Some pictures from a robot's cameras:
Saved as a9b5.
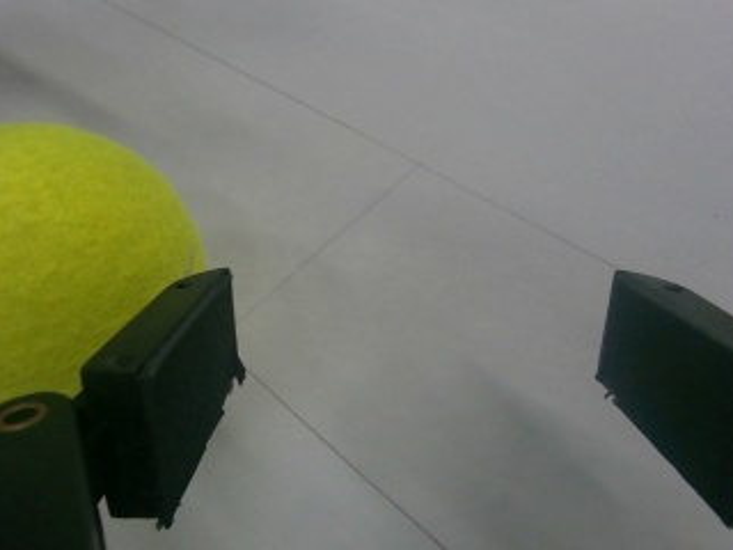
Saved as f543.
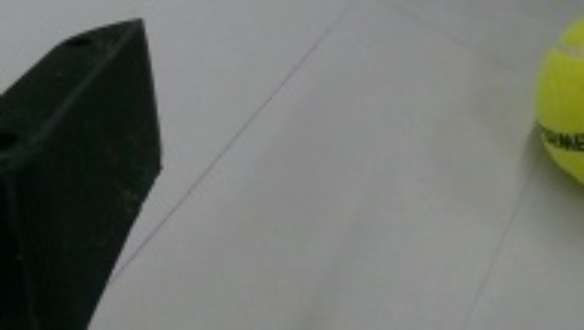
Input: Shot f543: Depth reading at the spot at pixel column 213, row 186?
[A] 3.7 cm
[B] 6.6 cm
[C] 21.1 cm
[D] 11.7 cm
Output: [C] 21.1 cm
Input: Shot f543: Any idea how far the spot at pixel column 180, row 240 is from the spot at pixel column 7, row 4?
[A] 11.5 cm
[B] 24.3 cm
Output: [A] 11.5 cm
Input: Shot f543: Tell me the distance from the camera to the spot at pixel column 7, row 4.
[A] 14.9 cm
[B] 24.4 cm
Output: [B] 24.4 cm
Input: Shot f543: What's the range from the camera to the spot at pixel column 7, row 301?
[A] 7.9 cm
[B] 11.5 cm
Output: [A] 7.9 cm
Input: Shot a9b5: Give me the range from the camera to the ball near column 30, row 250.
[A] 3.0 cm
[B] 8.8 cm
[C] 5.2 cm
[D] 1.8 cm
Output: [B] 8.8 cm
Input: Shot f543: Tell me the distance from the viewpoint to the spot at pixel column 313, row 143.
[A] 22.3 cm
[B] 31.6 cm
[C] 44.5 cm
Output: [A] 22.3 cm
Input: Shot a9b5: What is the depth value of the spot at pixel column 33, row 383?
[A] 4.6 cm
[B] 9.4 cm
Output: [B] 9.4 cm
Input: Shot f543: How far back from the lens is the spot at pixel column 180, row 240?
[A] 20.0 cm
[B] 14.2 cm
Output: [A] 20.0 cm
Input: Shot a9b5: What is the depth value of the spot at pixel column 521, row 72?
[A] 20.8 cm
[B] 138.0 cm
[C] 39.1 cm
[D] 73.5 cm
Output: [A] 20.8 cm
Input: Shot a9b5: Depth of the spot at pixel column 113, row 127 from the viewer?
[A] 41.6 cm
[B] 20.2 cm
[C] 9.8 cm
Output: [B] 20.2 cm
